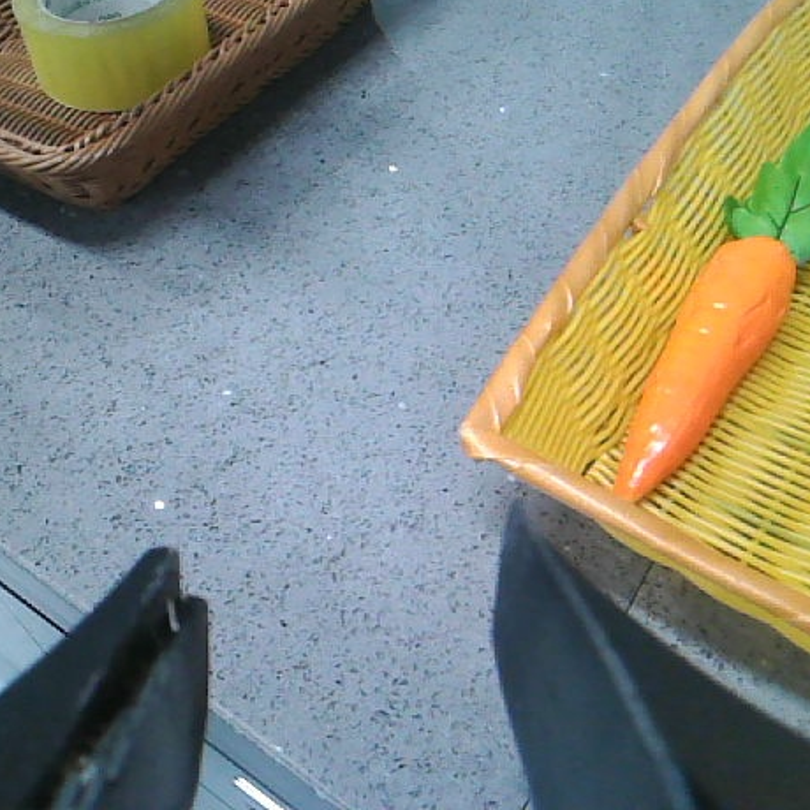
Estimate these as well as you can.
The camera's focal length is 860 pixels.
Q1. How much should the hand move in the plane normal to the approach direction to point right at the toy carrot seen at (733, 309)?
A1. 6.3 in right / 1.2 in down

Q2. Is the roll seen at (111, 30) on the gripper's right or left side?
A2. left

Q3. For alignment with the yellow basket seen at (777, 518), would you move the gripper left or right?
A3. right

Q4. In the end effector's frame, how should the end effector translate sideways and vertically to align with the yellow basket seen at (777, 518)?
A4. 6.5 in right / 3.9 in down

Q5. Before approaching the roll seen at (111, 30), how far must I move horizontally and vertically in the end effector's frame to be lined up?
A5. 4.9 in left / 3.0 in up

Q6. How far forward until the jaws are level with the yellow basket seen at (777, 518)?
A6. 7.6 in

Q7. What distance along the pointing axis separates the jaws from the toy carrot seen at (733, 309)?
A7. 9.6 in

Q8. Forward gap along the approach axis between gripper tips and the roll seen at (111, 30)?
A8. 16.5 in

